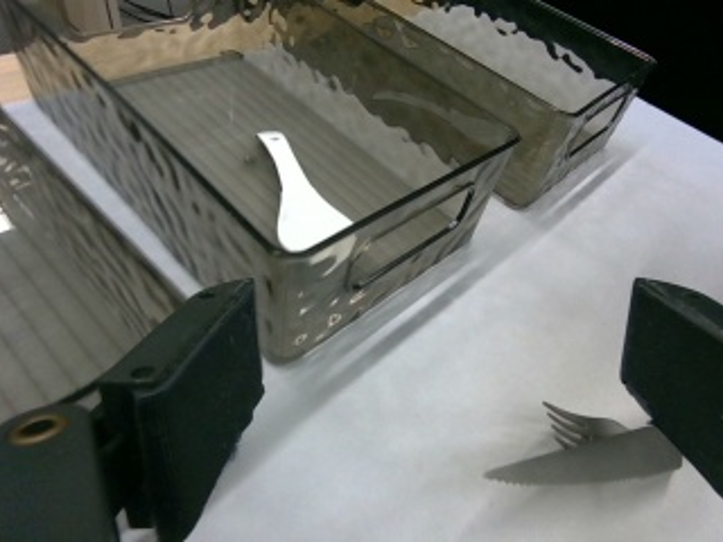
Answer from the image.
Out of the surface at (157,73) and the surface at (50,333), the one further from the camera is the surface at (157,73).
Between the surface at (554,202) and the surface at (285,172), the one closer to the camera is the surface at (285,172).
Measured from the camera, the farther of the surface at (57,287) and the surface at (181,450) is the surface at (57,287).
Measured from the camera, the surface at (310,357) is 23 centimetres away.
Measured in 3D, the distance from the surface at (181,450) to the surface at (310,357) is 16 centimetres.
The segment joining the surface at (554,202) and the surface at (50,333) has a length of 31 centimetres.
